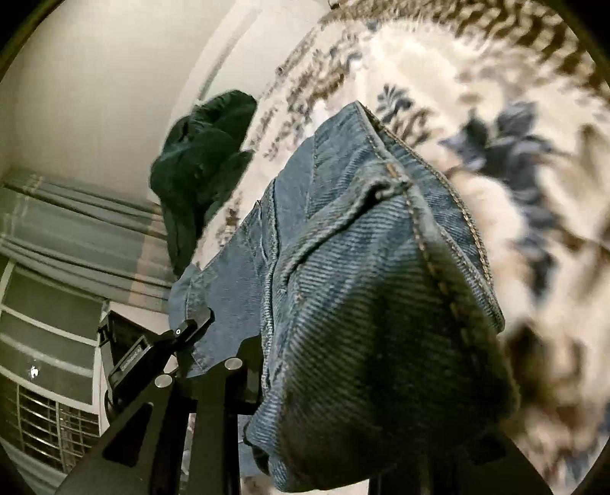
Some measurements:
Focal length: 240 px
Could you check which is nearer to the camera, the point at [220, 217] or the point at [116, 280]?
point at [220, 217]

How far does the camera sit from the point at [156, 251], in m?
2.15

quick check: the point at [197, 208] or the point at [161, 264] closer to cam?
point at [197, 208]

How far off is the point at [197, 208] from the point at [187, 160], in m?
0.30

